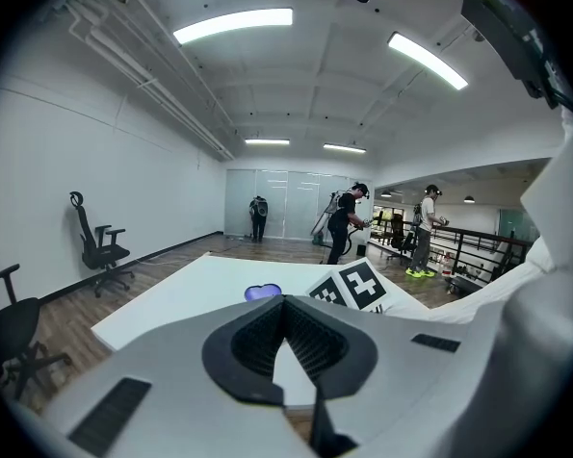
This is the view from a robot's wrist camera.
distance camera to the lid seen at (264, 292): 36 cm
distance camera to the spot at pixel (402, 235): 295 cm
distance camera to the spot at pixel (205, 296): 37 cm
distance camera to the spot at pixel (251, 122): 341 cm
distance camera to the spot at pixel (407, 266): 261 cm
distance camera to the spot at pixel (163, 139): 195 cm
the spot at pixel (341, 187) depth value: 460 cm
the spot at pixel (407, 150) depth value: 291 cm
